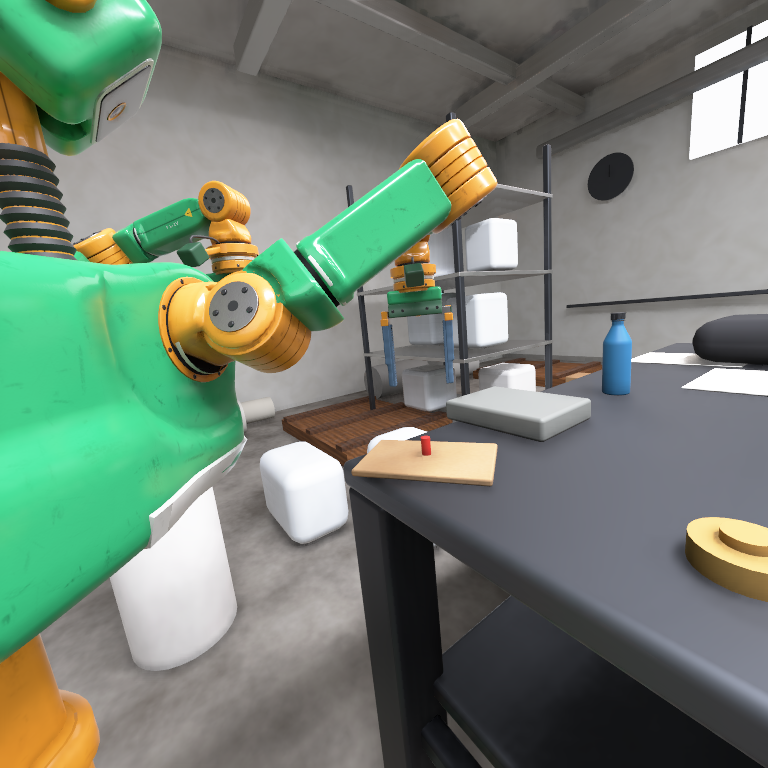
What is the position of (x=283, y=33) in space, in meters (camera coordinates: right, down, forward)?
(-1.013, -3.533, 3.567)

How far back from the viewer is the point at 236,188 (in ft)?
13.339

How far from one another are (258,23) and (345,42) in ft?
3.764

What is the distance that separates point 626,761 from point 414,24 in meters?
4.913

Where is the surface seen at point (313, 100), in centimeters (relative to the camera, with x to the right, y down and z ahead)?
(-89.0, -358.1, 446.9)

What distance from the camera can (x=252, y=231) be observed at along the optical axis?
13.820 feet

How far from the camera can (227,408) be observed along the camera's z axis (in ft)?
1.180

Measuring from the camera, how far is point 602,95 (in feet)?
16.445

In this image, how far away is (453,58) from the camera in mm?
3820

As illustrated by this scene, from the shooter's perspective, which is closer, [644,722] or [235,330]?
[235,330]

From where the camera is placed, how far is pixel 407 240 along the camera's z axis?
302 millimetres

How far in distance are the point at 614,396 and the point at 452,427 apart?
1.426 feet

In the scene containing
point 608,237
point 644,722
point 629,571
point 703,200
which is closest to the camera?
point 629,571

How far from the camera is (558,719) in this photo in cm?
60.2

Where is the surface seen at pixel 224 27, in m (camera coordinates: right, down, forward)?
(-1.545, -3.452, 3.426)

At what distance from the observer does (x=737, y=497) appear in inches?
16.45

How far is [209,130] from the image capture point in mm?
3854

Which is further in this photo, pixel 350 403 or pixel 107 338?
pixel 350 403

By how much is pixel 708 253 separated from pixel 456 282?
4.193 m

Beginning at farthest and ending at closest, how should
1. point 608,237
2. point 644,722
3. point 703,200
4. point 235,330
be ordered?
point 608,237, point 703,200, point 644,722, point 235,330

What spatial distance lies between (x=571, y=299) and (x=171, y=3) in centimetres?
604.1

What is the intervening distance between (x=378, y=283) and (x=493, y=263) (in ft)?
8.910

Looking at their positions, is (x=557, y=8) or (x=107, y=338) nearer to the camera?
(x=107, y=338)
